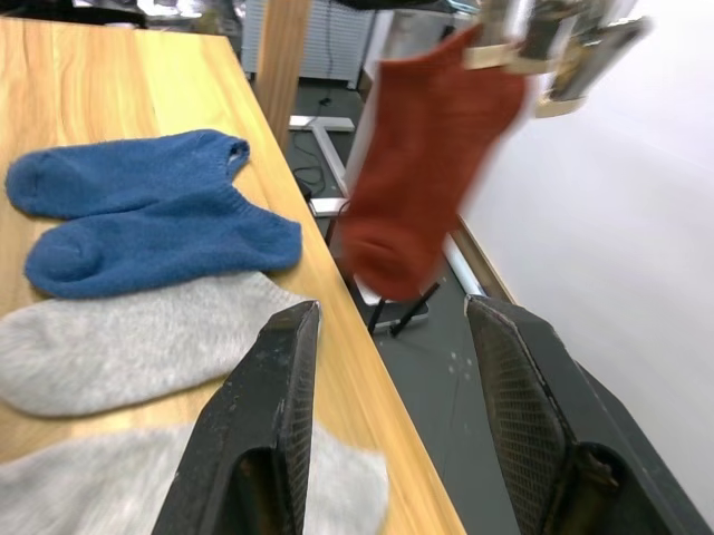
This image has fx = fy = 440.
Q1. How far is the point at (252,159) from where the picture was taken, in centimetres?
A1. 43.5 cm

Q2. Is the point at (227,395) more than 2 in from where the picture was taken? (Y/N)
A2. Y

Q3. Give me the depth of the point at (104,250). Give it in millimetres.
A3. 302 mm

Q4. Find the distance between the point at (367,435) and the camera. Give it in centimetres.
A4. 28.2 cm

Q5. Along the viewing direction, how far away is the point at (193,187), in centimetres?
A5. 36.4 cm

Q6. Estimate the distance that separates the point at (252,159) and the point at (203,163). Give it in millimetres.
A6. 55 mm

